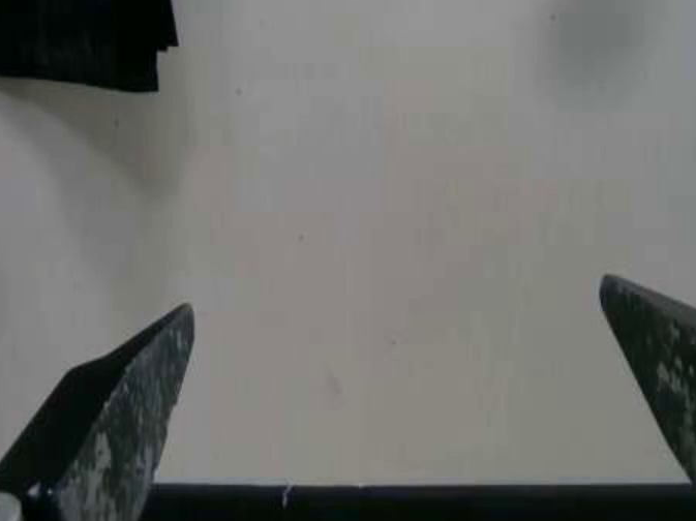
As seen in the photo, which lies farther from the camera: the point at (x=654, y=65) or the point at (x=652, y=458)? Reply in plain English. The point at (x=652, y=458) lies farther out.
Determine whether the point at (x=423, y=451) or the point at (x=564, y=265) is closer to the camera. Reply in plain English. The point at (x=564, y=265).
Judging from the image, how far is the point at (x=652, y=458) from the point at (x=654, y=65)? Reply in plain English. Looks like 34.2 cm.
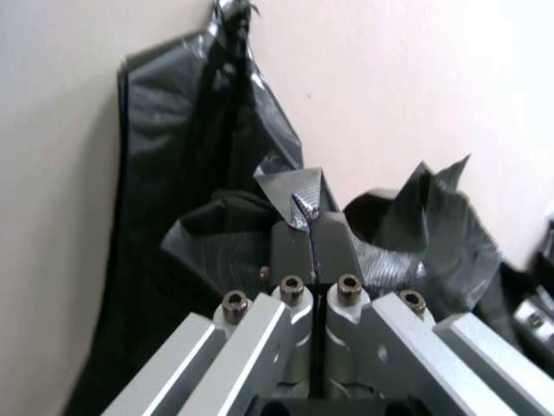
As seen in the photo, which lies farther from the camera: the point at (x=471, y=142) or the point at (x=96, y=99)? Reply in plain English. The point at (x=471, y=142) lies farther out.
Determine whether the point at (x=98, y=391) or the point at (x=416, y=112) is closer to the camera. Reply in plain English. The point at (x=98, y=391).
Judging from the image, how far is the point at (x=416, y=112) from the point at (x=198, y=67)? Reply in plain English. Looks like 50.0 cm.
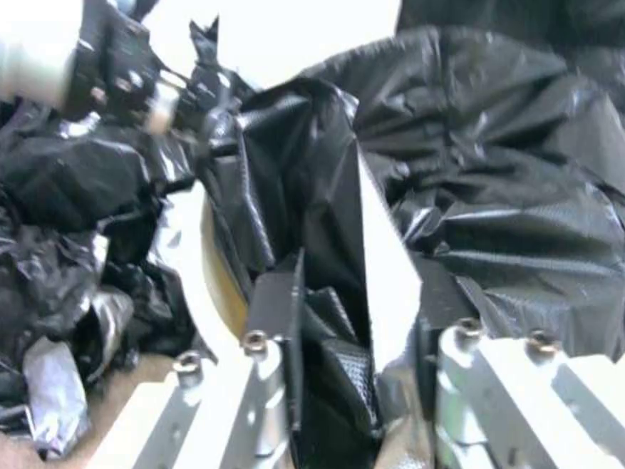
As seen in the photo, which lies farther from the camera: the point at (x=301, y=4) or the point at (x=594, y=32)? Reply in plain English. The point at (x=301, y=4) lies farther out.
Determine whether the point at (x=95, y=171) or the point at (x=510, y=20) is closer to the camera. Reply in plain English. The point at (x=510, y=20).
Judging from the image, how far is the point at (x=145, y=147) from the point at (x=594, y=32)? Reply in plain English. Looks like 59.4 cm.
